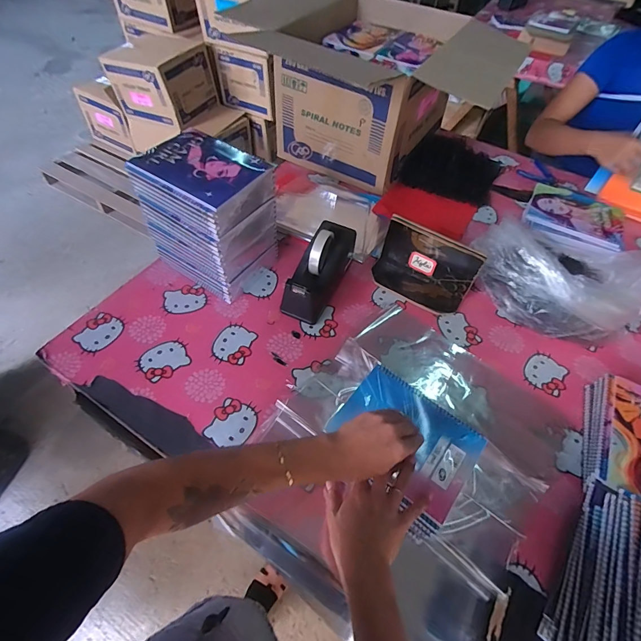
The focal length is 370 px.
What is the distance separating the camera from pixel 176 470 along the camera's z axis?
378 millimetres

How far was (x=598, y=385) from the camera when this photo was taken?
65.6 centimetres

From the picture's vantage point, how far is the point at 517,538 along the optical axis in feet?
1.726

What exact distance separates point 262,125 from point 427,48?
4.856 ft

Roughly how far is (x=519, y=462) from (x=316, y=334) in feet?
1.329

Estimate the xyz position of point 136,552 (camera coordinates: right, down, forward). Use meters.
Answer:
(-0.617, 0.778, 1.250)

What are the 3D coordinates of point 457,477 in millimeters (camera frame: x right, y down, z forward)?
(191, 220, 521)

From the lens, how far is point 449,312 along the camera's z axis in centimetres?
76.7

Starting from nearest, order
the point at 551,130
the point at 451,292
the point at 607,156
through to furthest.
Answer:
1. the point at 451,292
2. the point at 607,156
3. the point at 551,130

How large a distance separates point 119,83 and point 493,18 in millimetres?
2161

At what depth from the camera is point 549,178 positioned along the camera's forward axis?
1113 millimetres

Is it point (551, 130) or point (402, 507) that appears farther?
point (551, 130)

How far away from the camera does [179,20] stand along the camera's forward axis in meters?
2.239

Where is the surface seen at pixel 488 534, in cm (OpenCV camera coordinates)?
(24.4, 30.9, 53.8)

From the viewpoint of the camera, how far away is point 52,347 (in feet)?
2.233

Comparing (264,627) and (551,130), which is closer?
(264,627)

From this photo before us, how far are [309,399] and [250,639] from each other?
0.418 metres

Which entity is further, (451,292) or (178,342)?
(451,292)

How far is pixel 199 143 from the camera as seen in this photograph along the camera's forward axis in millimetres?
675

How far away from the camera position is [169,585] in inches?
48.37

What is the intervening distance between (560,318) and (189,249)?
2.338ft

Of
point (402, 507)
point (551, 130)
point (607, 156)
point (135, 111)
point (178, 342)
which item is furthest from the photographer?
point (135, 111)

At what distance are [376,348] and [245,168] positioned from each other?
1.302ft
